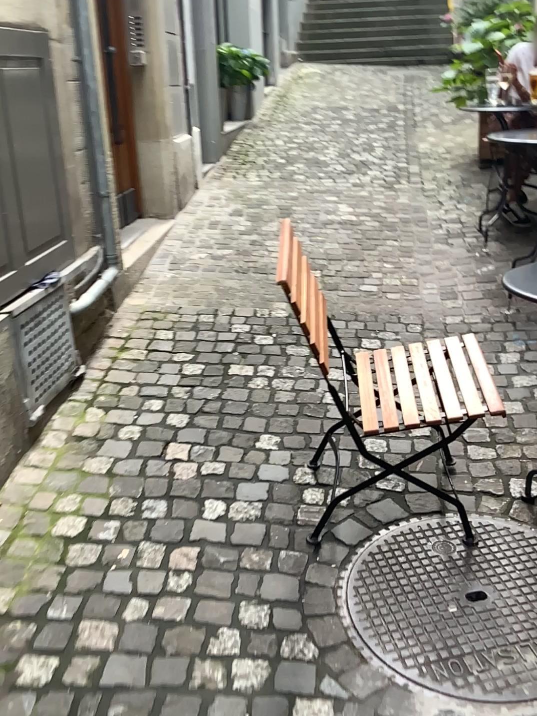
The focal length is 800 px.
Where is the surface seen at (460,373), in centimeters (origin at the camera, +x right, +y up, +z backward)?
(54, -4, -224)

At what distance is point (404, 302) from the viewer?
395 centimetres

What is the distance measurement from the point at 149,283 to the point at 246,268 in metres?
0.54

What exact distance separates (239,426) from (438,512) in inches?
31.8

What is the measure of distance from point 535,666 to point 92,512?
4.33ft

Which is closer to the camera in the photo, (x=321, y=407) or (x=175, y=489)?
(x=175, y=489)

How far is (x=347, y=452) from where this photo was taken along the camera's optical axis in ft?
8.75

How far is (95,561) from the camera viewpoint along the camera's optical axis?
7.31 ft

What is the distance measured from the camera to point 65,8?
3.29 m

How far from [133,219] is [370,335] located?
2048mm

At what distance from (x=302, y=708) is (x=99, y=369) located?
1834mm

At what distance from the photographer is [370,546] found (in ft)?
7.53

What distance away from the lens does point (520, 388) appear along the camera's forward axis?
9.91 ft

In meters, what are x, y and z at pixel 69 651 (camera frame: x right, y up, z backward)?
(-0.48, -0.71, -1.93)

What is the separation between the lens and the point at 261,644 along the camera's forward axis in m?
1.97

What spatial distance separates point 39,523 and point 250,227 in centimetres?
291

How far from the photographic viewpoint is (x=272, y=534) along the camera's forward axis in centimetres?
234

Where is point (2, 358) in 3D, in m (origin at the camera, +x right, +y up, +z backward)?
(-0.84, 0.00, -2.52)

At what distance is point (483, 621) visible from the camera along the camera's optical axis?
2.01 meters
